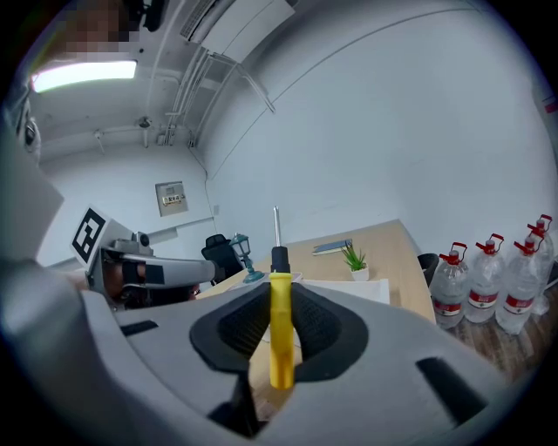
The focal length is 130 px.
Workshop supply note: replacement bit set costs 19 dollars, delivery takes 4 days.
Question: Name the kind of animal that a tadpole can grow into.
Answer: A frog or toad

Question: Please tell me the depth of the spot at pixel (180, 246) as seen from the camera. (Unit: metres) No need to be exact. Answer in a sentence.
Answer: Seen from the camera, the spot at pixel (180, 246) lies at a depth of 1.78 m.

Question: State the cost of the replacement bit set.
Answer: The replacement bit set costs 19 dollars.

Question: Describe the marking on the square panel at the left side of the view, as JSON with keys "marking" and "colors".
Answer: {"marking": "blocky square fiducial-style code", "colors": ["black", "white"]}

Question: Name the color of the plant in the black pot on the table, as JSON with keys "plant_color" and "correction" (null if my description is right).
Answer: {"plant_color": "green", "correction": "the pot is white, not black"}

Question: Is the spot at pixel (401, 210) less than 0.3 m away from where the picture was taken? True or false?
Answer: False.

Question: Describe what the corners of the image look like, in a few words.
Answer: Dark, with a rounded fisheye vignette

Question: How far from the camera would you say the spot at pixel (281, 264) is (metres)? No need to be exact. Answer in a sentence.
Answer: The camera is separated from the spot at pixel (281, 264) by 0.12 m.

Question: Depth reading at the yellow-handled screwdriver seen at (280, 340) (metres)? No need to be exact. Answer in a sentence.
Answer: Looking through the camera, the yellow-handled screwdriver seen at (280, 340) is about 0.09 m away.

